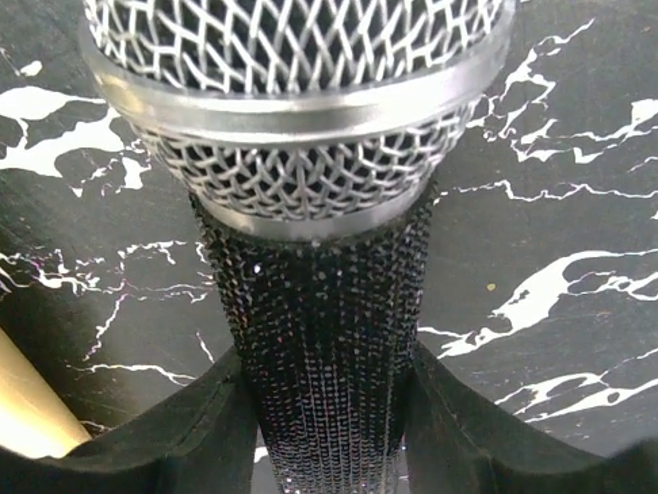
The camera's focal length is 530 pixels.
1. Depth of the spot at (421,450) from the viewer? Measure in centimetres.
Estimated at 10cm.
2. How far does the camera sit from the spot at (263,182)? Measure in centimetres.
Close to 7cm.
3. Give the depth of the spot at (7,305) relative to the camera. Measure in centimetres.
The camera is 14cm from the spot at (7,305).
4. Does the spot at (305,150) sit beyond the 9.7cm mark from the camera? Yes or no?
no
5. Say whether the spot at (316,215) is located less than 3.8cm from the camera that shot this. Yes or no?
no
